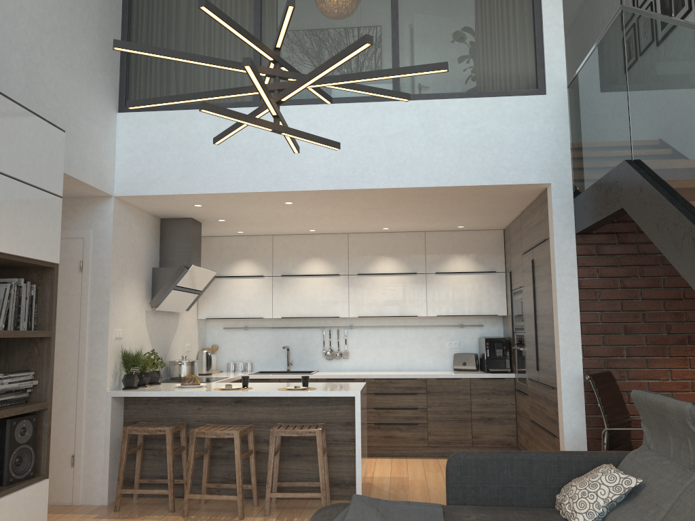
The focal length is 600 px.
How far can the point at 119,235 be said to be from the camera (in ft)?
16.3

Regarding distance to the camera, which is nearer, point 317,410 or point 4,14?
point 4,14

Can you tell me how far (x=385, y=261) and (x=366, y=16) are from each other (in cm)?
270

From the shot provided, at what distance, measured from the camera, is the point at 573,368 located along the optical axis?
4.40 meters

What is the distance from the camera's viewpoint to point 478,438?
614 centimetres

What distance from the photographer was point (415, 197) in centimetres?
502

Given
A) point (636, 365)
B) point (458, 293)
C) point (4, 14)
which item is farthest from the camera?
point (458, 293)

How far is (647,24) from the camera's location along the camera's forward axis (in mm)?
3265

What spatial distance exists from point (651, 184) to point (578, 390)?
5.98 ft

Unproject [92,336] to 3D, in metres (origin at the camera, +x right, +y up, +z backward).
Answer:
(-2.01, -0.60, -4.74)

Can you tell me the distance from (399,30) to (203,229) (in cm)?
295

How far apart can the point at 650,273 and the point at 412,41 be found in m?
2.56

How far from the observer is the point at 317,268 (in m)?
6.76

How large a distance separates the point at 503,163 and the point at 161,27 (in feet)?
10.0

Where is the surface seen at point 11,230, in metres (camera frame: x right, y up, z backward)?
(-1.69, 0.15, -3.03)

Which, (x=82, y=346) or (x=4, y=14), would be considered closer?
(x=4, y=14)

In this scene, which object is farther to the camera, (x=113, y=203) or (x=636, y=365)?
(x=113, y=203)

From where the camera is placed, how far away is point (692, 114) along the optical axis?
9.14 feet

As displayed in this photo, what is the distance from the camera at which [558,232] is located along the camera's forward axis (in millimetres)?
4527

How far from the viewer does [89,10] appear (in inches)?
179

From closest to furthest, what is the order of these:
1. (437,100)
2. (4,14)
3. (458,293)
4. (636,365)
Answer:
1. (4,14)
2. (636,365)
3. (437,100)
4. (458,293)

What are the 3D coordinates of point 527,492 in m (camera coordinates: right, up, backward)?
(0.92, -1.20, -3.10)

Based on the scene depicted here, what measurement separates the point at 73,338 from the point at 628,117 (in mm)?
4263
